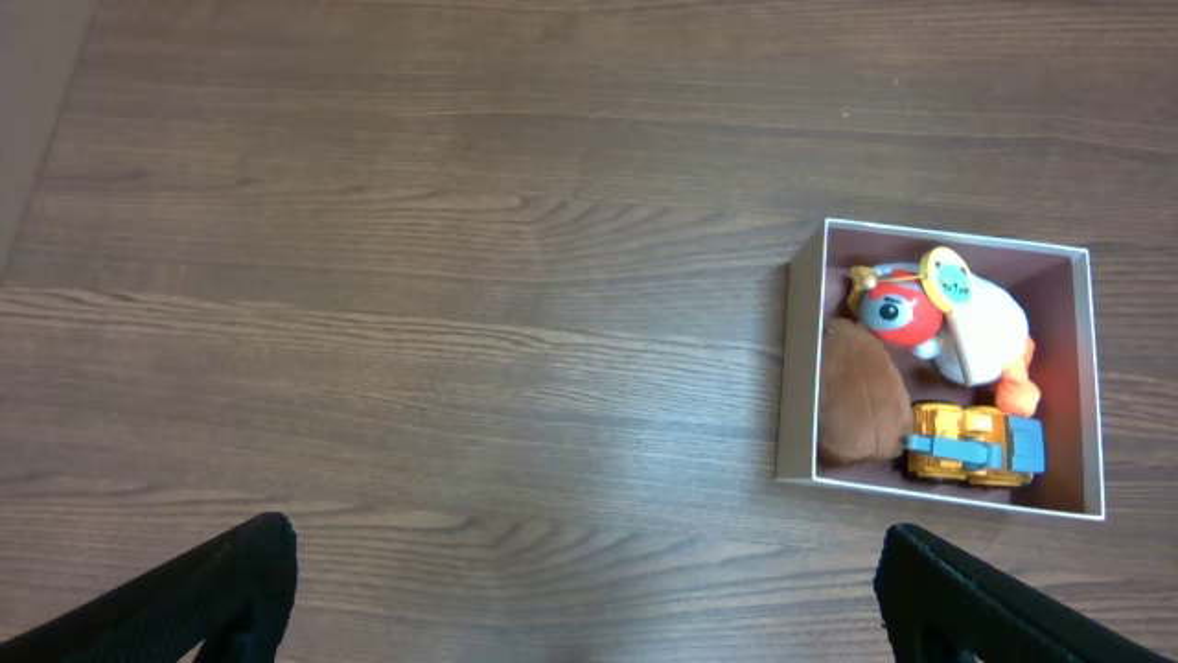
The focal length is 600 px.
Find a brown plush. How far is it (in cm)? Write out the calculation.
Pixel: (866, 406)
Endpoints: (865, 330), (865, 459)
Apparent size = 459 - 330 = 129 px
True size ≈ 9.2 cm
Distance = focal length × true size / apparent size = 600 × 9.2 / 129 = 42.8 cm
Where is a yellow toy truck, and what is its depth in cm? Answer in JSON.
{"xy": [976, 444], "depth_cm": 40.5}
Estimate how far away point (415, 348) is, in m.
0.518
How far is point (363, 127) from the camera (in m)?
0.572
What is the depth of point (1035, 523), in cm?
47.3
